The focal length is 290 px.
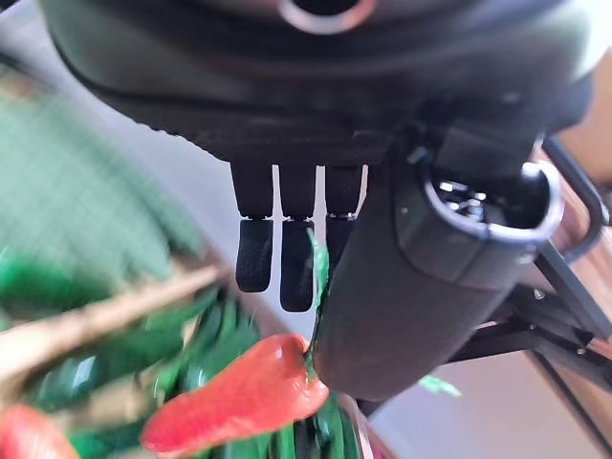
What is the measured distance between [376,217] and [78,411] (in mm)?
244

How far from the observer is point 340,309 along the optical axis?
75 mm

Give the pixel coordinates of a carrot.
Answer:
(240, 403)

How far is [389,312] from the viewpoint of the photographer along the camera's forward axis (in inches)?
2.58

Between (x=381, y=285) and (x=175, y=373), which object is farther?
(x=175, y=373)

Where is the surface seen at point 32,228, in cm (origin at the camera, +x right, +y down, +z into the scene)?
(-25.9, -1.2, 25.7)

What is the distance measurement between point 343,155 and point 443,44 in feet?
0.124

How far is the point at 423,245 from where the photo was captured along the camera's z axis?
5.4 centimetres

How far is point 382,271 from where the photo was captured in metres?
0.061

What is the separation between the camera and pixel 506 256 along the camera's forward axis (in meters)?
0.052

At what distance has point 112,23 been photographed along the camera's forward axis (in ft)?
0.137

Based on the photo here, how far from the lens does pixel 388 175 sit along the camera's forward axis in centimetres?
5.7

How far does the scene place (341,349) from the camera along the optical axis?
0.082 metres

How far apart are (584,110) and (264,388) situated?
147 mm

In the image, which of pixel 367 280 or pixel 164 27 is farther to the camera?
pixel 367 280

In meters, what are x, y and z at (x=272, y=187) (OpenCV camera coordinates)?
(-0.023, -0.026, 0.138)

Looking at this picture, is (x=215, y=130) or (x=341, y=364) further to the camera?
(x=341, y=364)

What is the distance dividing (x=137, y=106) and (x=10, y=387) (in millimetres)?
201
